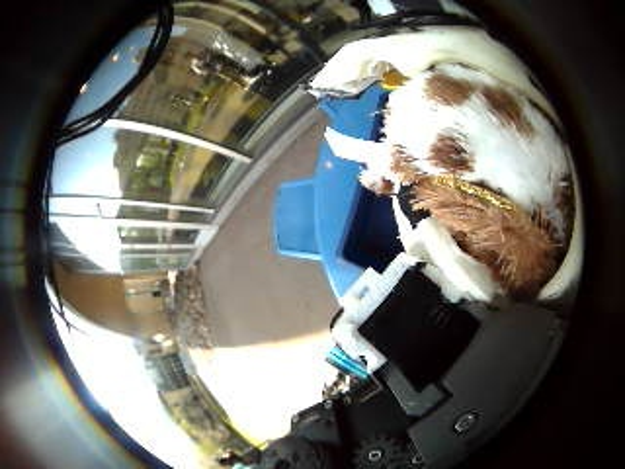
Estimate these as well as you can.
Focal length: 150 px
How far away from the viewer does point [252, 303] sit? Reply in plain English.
The range from the camera to point [252, 303] is 1.85 m.
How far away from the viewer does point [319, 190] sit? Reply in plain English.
Looking through the camera, point [319, 190] is about 0.44 m away.
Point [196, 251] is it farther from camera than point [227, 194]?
Yep
